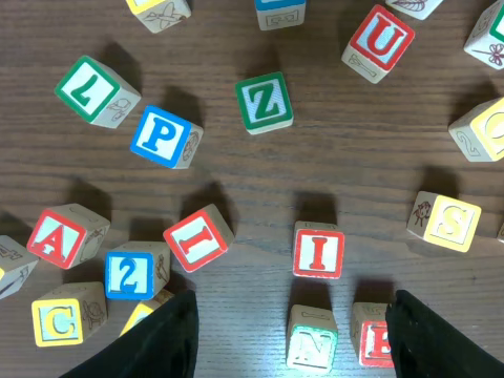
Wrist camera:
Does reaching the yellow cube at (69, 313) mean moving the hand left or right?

Relative to the end effector, the yellow cube at (69, 313) falls on the left.

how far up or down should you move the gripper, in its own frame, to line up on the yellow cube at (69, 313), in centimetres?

For the arm to point straight at the yellow cube at (69, 313), its up/down shift in the gripper's frame is 8.9cm down.

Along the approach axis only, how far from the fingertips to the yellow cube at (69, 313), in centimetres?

The fingertips would draw even with the yellow cube at (69, 313) after a forward move of 8.3cm.

